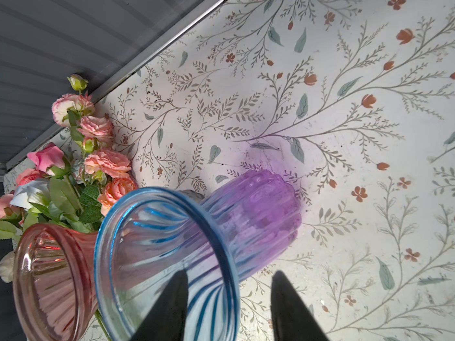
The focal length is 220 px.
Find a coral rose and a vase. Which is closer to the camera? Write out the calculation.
Coral rose: pixel (105, 160), depth ≈ 37.9 cm
Vase: pixel (53, 264), depth ≈ 20.8 cm
Comparison: 20.8 < 37.9
Closer: vase
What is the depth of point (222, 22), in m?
0.349
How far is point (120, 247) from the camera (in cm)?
13.8
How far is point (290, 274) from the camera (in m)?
0.301
